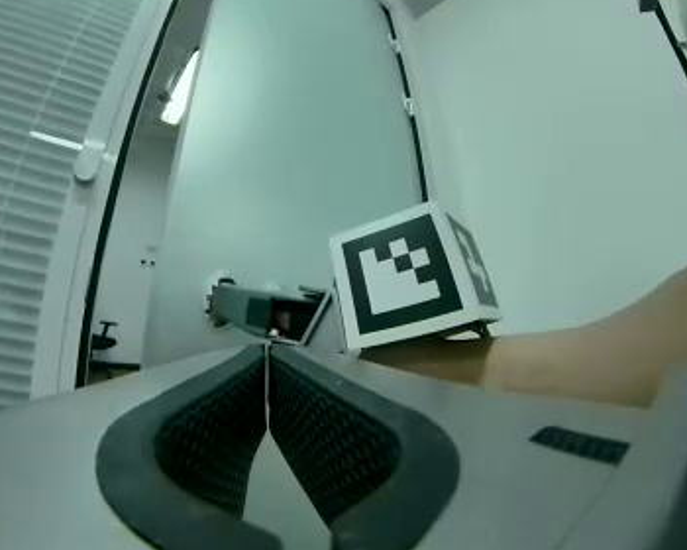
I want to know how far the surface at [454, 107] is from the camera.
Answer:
Roughly 110.8 cm
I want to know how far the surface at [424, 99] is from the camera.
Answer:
Roughly 100.9 cm
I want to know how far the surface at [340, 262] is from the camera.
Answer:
Roughly 17.5 cm
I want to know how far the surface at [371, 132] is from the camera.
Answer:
Roughly 76.1 cm
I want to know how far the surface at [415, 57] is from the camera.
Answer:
Roughly 105.0 cm
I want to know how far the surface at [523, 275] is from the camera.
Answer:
Roughly 95.1 cm
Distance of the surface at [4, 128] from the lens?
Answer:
Roughly 18.5 cm
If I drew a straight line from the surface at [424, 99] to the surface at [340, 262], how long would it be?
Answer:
Roughly 110.1 cm
